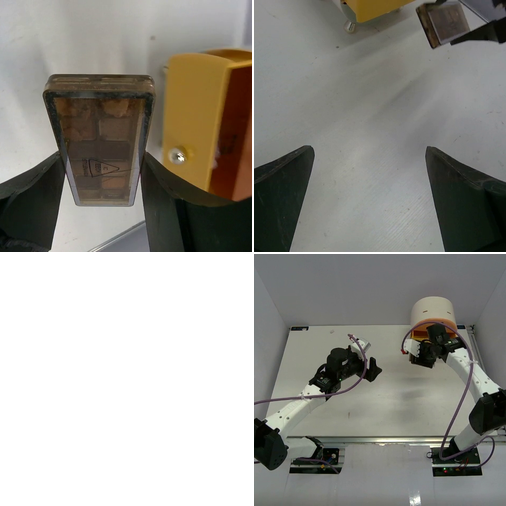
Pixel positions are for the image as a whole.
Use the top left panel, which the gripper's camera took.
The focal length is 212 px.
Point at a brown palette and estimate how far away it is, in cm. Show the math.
Location: (99, 142)
Edge pixels: (56, 140), (146, 140)
Size in the image = 146 - 56 = 90 px
Actual size ≈ 5.4 cm
Distance from the camera = focal length · actual size / size in the image = 212 · 5.4 / 90 = 12.7 cm
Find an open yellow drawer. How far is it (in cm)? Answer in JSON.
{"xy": [198, 126], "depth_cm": 22.6}
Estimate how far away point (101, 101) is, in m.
0.104
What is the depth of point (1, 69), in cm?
26.2
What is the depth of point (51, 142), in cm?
32.5
